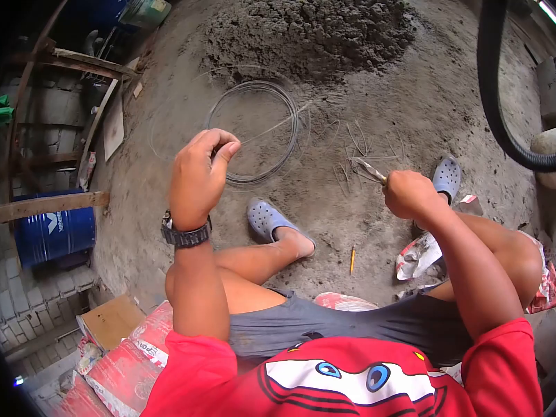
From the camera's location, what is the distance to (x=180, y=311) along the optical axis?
28.0 centimetres

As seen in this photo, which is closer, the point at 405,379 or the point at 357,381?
the point at 405,379

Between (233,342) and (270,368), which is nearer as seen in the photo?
(270,368)

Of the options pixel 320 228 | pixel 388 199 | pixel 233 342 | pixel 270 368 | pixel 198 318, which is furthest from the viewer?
pixel 320 228

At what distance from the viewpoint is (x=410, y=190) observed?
276 mm

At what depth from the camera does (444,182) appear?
1.771 feet

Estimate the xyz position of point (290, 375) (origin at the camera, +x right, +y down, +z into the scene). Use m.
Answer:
(0.011, 0.220, 0.216)

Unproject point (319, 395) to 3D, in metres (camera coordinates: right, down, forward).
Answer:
(0.039, 0.202, 0.161)

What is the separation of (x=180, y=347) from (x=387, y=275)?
0.720m

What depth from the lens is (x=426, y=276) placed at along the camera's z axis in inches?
25.44

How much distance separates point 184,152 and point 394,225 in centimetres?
70.1

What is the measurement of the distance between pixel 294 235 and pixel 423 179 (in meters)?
0.477

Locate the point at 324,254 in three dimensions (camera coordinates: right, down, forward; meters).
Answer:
(0.172, 0.171, 0.765)

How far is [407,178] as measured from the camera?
298mm

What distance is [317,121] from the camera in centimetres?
71.2

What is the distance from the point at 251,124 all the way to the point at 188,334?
0.745 meters

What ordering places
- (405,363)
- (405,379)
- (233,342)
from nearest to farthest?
(405,379) < (405,363) < (233,342)

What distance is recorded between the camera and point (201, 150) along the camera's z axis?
247mm

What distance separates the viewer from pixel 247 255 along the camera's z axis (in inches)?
19.62

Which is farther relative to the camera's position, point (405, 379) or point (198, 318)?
point (198, 318)

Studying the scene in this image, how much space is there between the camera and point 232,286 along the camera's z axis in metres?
0.395

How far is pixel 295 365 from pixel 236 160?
0.741m

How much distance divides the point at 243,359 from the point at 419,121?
88.0 cm
